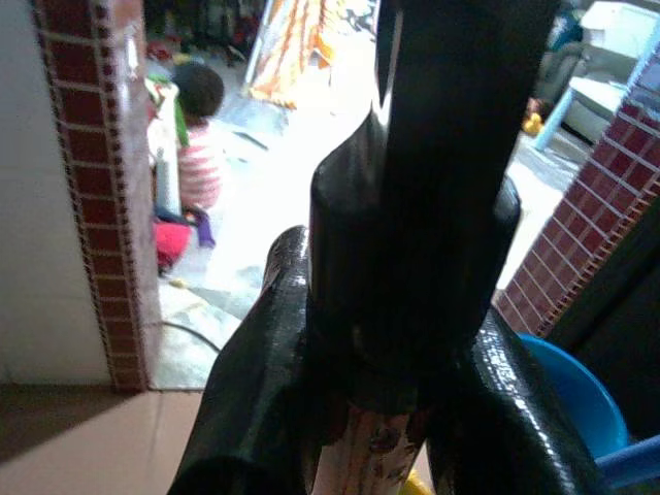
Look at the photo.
The surface at 619,118 — depth, in cm? Answer: Somewhere near 83.4 centimeters.
The surface at 602,207 — depth, in cm? Answer: Somewhere near 84.4 centimeters.
The surface at 349,383 — depth, in cm? Answer: Somewhere near 6.3 centimeters.
The surface at 219,294 — depth, in cm? Answer: Somewhere near 112.4 centimeters.
The surface at 634,291 — depth, in cm? Answer: Somewhere near 88.2 centimeters.
The surface at 206,283 — depth, in cm? Answer: Somewhere near 114.8 centimeters.
Give the depth of the surface at 490,348 relative to the camera. Answer in cm. Answer: Roughly 6.4 centimeters from the viewpoint.
Based on this photo, what's the distance between the surface at 349,383 and the surface at 219,294, in cm? Answer: I get 111.0 centimeters.
